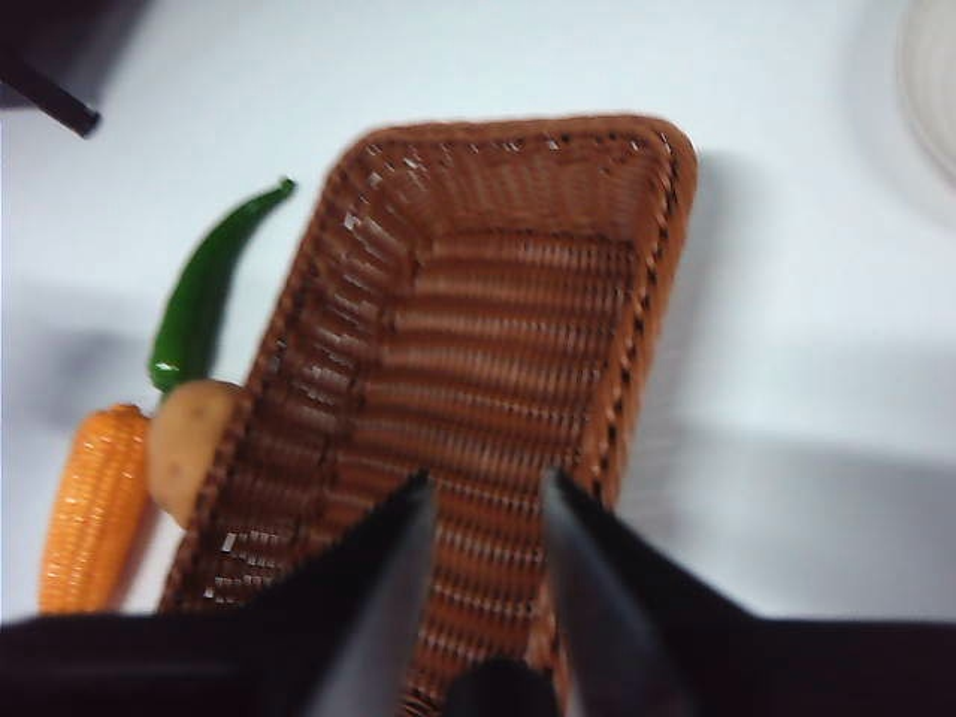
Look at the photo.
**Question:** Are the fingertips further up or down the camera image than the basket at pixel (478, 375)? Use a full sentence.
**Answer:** In the camera image, the fingertips appear further down.

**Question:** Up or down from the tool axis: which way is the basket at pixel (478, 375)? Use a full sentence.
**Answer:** To aim directly at the basket at pixel (478, 375), the end effector must shift, in its own frame, down.

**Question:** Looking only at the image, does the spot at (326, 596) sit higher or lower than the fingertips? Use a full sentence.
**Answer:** The spot at (326, 596) is lower in the image.

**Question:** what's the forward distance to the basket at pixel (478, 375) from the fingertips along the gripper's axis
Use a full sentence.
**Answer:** Along the gripper's pointing direction, the basket at pixel (478, 375) lies ahead of the fingertips by 217 millimeters.

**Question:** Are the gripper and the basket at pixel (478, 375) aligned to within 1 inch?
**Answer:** no

